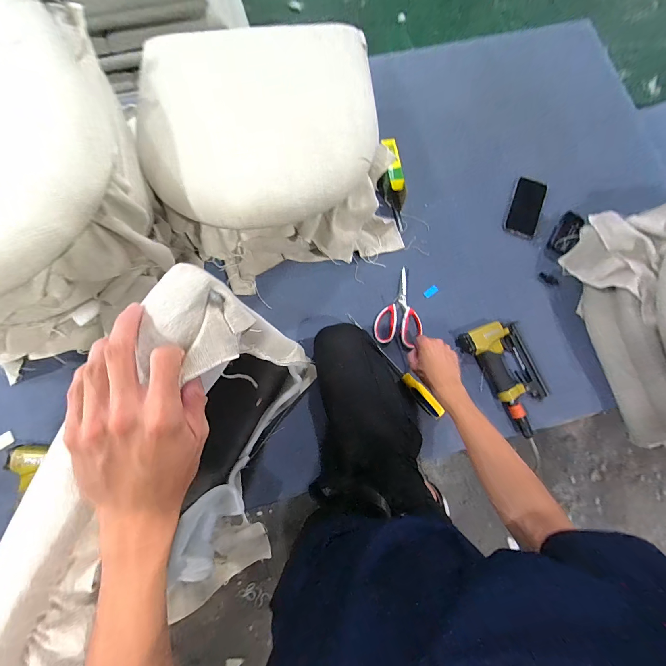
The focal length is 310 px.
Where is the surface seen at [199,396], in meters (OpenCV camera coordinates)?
(-0.109, 0.052, 0.254)

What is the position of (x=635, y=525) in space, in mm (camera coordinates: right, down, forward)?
(1222, 777, 1262)

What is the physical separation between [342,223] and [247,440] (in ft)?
1.552

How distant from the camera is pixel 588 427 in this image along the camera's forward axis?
1.356 meters

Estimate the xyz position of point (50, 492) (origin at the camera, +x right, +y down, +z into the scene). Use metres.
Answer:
(-0.216, 0.122, 0.240)

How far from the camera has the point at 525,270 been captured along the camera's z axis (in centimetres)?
77.1

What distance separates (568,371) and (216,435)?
31.27 inches

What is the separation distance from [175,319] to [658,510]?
187.8 cm

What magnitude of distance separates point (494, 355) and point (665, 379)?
28.7 cm

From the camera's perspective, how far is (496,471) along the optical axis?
45.5cm

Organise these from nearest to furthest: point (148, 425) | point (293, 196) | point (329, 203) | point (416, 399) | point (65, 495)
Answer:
point (148, 425) → point (65, 495) → point (293, 196) → point (329, 203) → point (416, 399)

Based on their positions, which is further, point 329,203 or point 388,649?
point 329,203

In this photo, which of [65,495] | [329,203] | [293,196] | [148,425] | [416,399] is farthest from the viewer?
[416,399]

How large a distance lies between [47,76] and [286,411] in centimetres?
63.7

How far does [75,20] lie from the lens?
511 mm

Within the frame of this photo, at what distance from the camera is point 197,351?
9.83 inches

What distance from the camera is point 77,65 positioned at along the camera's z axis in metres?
0.485

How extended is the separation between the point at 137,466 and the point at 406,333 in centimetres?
59.4

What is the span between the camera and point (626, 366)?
0.650 metres

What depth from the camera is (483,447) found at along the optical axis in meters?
0.477

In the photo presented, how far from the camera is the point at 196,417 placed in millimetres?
251

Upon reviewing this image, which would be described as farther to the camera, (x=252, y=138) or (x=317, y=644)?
(x=252, y=138)

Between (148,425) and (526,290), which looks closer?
(148,425)
